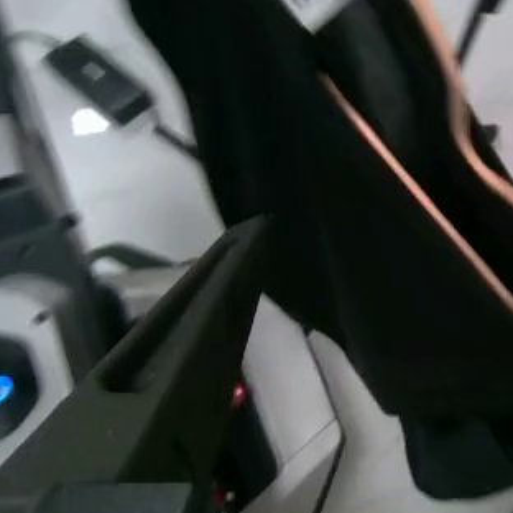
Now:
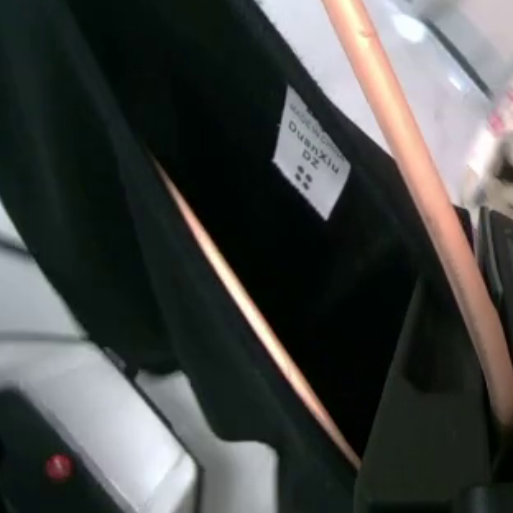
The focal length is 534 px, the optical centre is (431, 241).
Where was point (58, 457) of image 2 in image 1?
[238, 385]
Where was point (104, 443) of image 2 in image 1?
[273, 385]
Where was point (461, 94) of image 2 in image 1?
out of view
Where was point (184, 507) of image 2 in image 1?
[323, 468]
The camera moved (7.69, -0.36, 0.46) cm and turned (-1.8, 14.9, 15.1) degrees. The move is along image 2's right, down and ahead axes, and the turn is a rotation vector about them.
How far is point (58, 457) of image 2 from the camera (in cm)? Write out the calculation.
In image 1: (238, 385)
Lens distortion: too large to triangulate
Estimated depth ≈ 68.6 cm
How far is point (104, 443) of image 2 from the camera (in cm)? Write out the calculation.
In image 1: (273, 385)
Lens distortion: too large to triangulate
Estimated depth ≈ 71.6 cm
